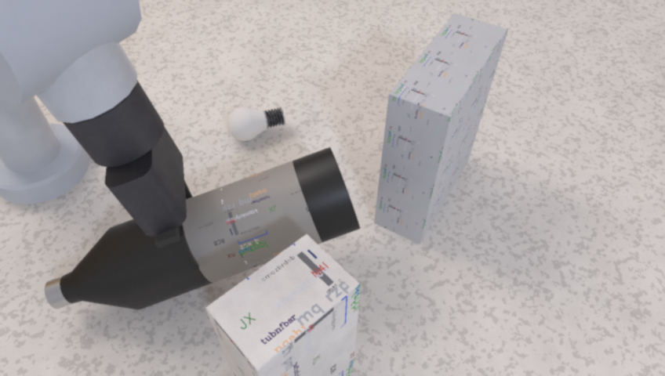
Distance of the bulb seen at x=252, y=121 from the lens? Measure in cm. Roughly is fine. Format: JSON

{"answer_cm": 68}

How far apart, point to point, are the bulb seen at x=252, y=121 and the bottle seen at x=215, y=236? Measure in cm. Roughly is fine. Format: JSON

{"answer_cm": 25}

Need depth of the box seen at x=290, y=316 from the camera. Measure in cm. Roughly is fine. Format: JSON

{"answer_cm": 35}

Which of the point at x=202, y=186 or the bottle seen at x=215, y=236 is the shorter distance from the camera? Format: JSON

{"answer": "bottle seen at x=215, y=236"}

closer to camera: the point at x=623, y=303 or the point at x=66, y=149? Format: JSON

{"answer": "point at x=623, y=303"}

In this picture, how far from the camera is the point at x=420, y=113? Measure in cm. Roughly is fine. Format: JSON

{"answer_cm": 46}

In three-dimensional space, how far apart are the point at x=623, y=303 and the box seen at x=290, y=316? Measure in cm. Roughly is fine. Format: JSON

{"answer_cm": 40}

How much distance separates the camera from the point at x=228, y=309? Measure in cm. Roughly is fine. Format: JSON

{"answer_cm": 35}

